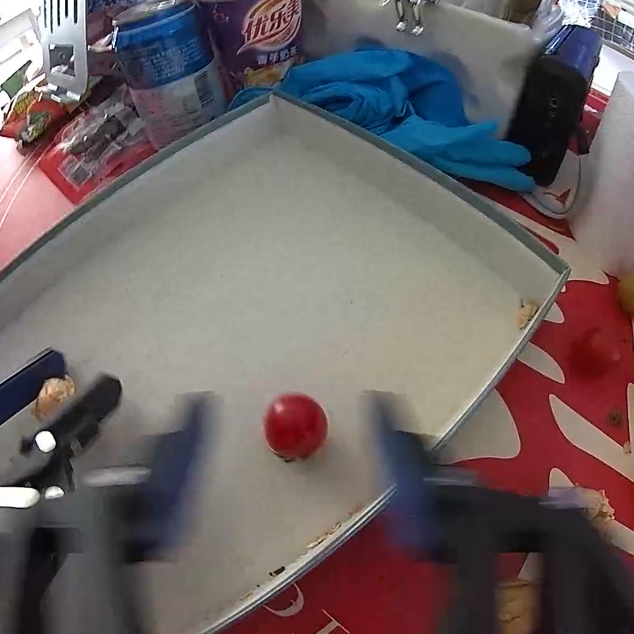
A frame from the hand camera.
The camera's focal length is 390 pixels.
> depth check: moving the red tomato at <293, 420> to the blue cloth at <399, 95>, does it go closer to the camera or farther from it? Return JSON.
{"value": "farther"}
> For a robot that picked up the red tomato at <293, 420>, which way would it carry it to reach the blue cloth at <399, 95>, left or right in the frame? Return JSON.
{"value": "right"}
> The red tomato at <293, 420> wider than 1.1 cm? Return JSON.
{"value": true}
